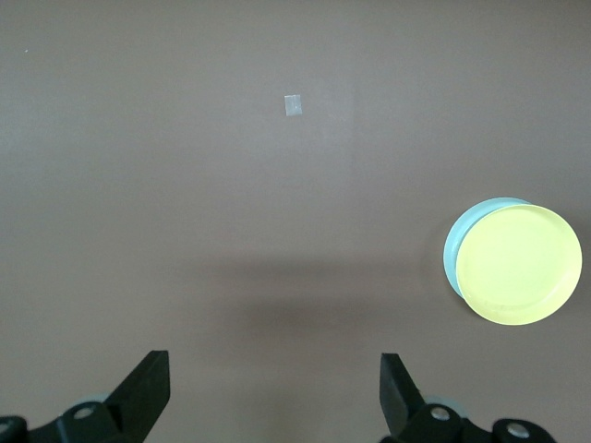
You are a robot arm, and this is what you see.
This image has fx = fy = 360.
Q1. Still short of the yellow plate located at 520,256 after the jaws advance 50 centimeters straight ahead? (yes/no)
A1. no

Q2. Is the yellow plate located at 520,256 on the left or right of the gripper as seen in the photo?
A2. right

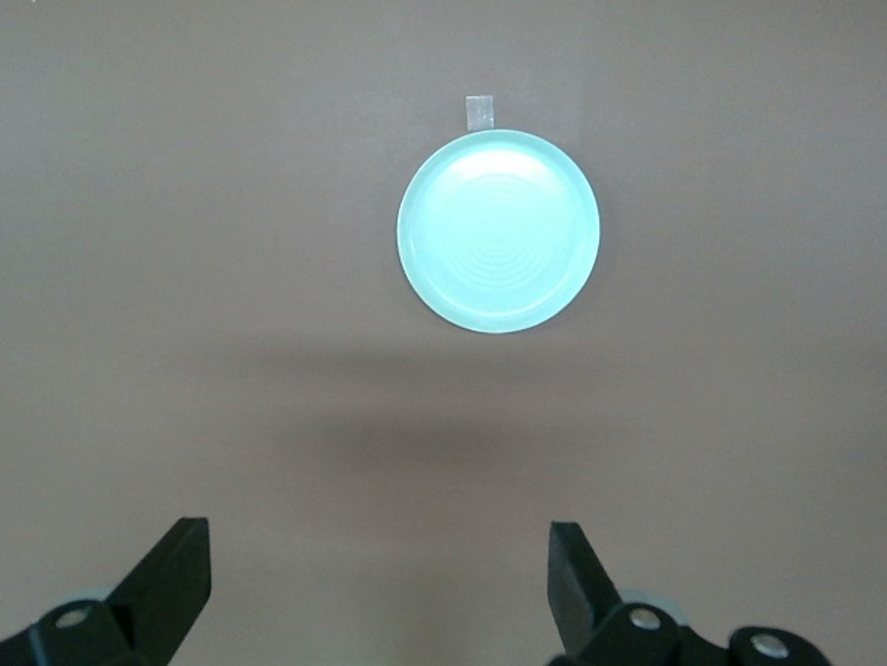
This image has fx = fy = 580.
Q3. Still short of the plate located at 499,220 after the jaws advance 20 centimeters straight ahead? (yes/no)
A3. yes

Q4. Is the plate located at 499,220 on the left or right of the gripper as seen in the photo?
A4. right

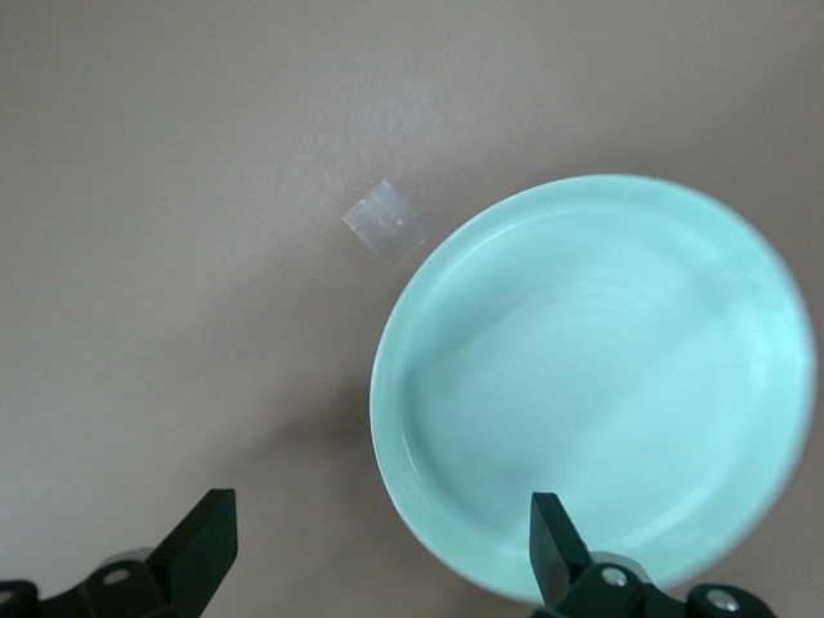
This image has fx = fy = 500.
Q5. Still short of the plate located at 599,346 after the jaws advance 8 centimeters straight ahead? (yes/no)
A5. no

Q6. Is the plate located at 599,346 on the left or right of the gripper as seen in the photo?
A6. right

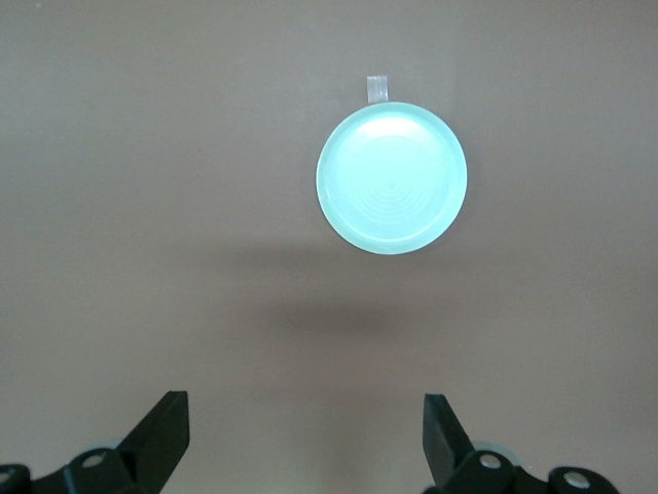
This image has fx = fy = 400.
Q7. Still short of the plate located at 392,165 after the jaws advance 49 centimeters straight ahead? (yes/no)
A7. no

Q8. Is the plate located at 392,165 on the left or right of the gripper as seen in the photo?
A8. right

